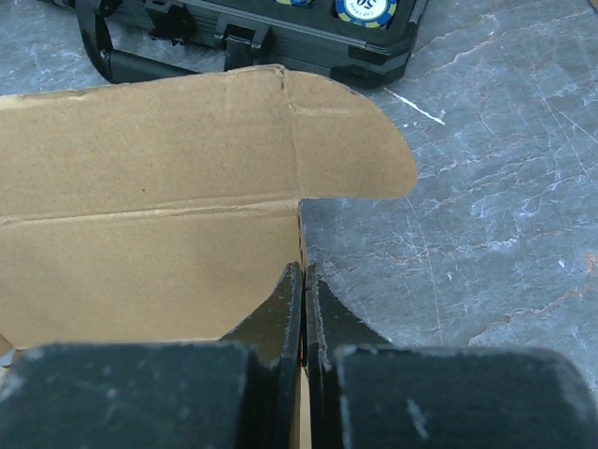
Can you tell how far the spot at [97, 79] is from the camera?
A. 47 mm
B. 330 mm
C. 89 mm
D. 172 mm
B
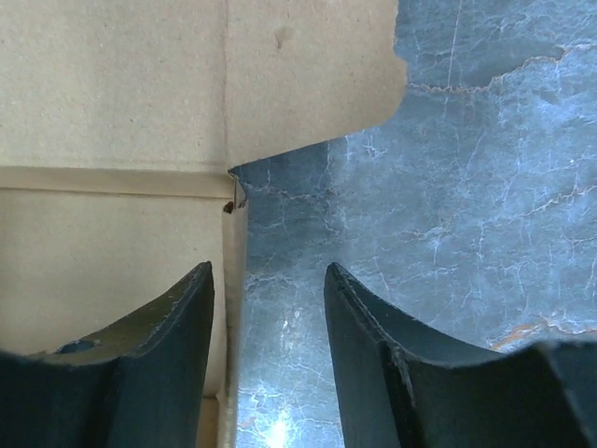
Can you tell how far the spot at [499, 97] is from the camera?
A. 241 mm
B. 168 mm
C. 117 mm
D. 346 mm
B
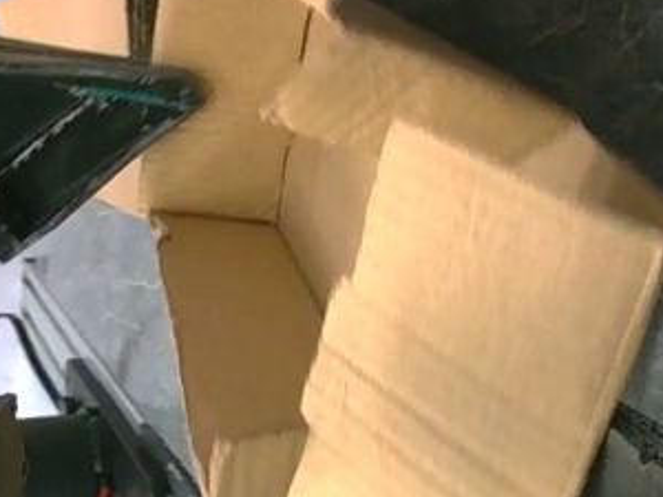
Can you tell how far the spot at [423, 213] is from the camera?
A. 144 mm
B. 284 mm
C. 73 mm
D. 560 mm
A
